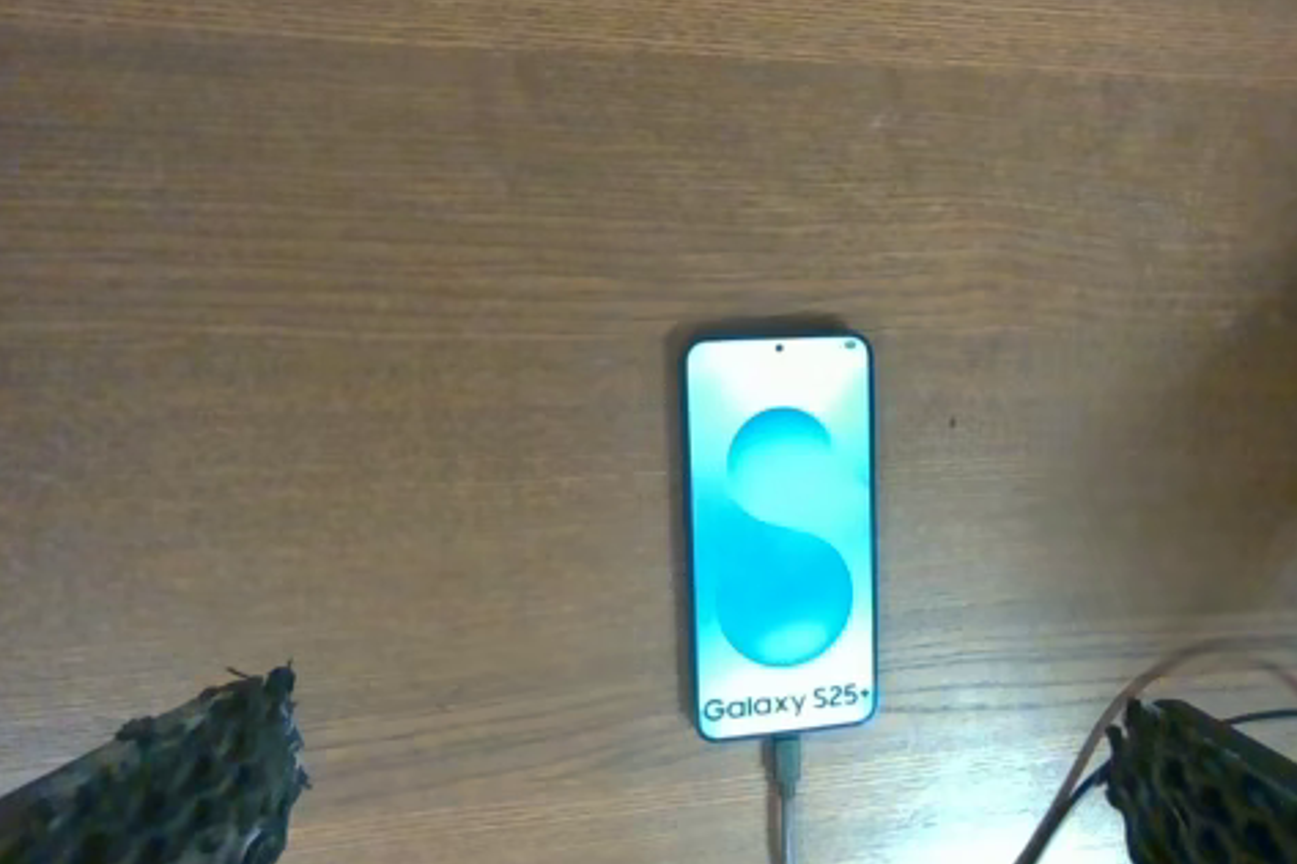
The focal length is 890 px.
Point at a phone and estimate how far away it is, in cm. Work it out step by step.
Pixel: (780, 390)
Edge pixels: (777, 340), (787, 732)
Size in the image = sqrt((787 - 777)^2 + (732 - 340)^2) = 392 px
Real size ≈ 15.5 cm
Depth = focal length * real size / size in the image = 890 * 15.5 / 392 = 35.2 cm
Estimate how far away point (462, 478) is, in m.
0.328
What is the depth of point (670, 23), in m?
0.332
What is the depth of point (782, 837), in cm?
36.7
